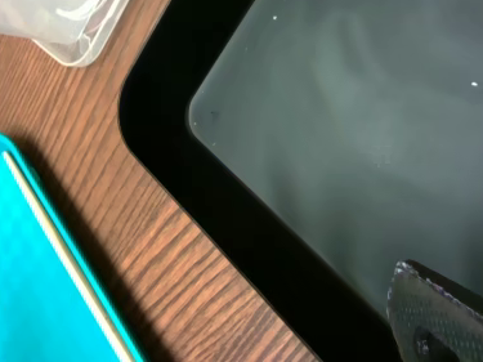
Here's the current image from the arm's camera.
wrist-cam vertical offset from the gripper axis to the teal tray near 56,322: Down 15 centimeters.
sensor-to-teal tray near 56,322 distance: 27 centimeters.
left/right shift for the teal tray near 56,322: Left 9 centimeters.
